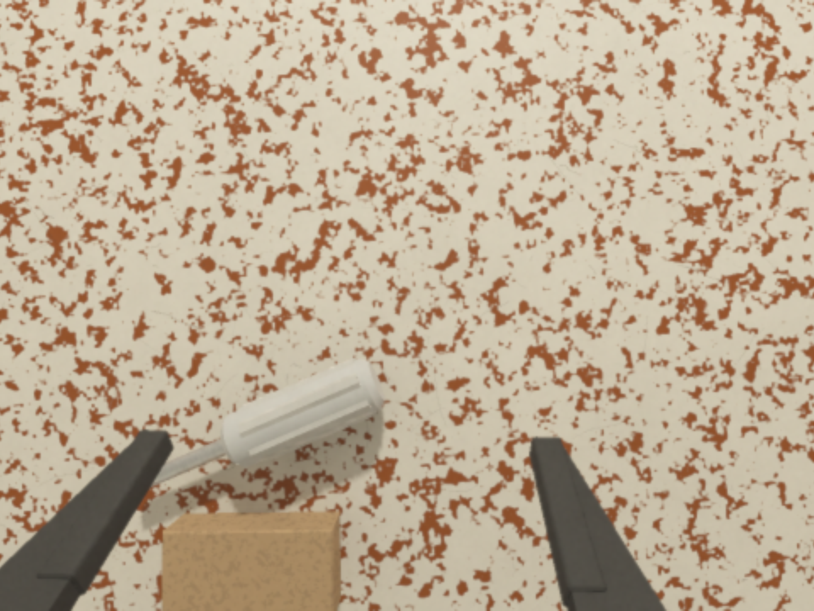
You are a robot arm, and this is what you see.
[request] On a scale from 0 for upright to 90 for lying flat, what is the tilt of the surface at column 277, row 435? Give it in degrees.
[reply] 82
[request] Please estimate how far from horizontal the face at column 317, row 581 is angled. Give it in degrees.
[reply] 0
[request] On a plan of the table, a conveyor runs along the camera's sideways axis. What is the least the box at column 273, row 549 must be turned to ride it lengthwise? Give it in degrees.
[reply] 1
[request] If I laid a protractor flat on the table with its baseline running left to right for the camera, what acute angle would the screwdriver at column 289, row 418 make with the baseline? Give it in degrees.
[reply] 23
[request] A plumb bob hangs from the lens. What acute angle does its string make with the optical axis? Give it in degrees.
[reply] 3
